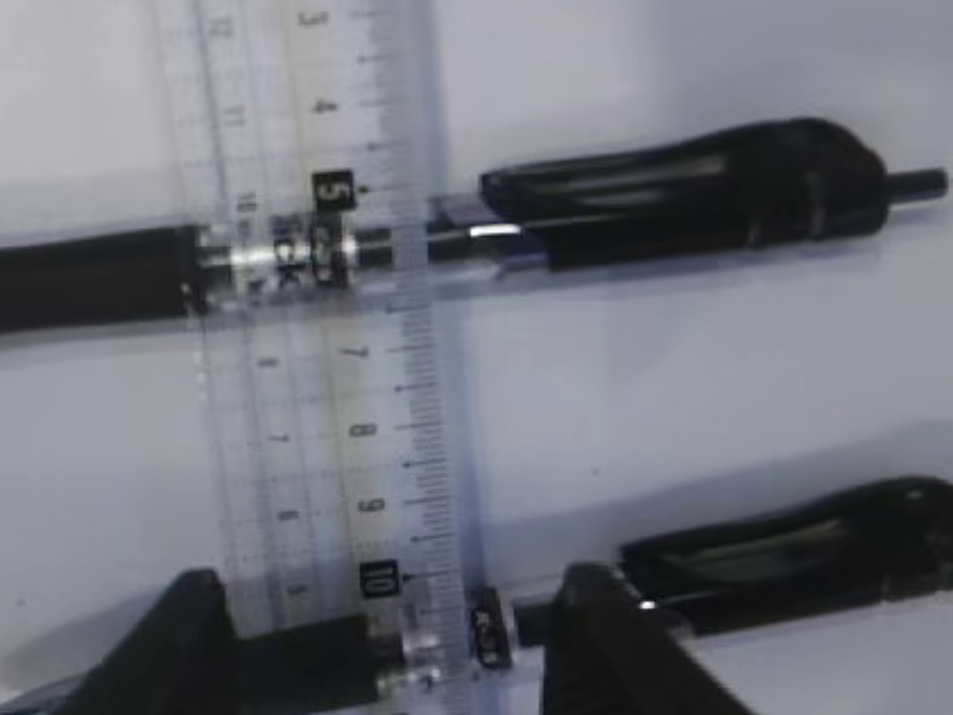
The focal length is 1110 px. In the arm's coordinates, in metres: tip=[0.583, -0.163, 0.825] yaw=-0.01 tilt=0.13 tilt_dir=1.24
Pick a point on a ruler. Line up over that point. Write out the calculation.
Ruler: pixel (322, 385)
Going straight down, the gripper lands at: (374, 510)
Offset right in the picture ≈ -0.006 m
Offset up in the picture ≈ 0.016 m
Picture right, in the arm's axes = (cos(yaw), sin(yaw)) = (cos(-0.01), sin(-0.01)) = (1.000, -0.010)
Picture up, in the arm's axes = (-sin(yaw), cos(yaw)) = (0.010, 1.000)
Move = offset right * picture right + offset up * picture up = -0.006 * (1.000, -0.010) + 0.016 * (0.010, 1.000) = (-0.006, 0.016) m
New position = tip + move = (0.583, -0.163) + (-0.006, 0.016) = (0.577, -0.147) m
Distance to move = sqrt((-0.006)^2 + 0.016^2) = 0.017 m
Lined up before the move (within 0.02 m)? 0.017 < 0.02, so yes
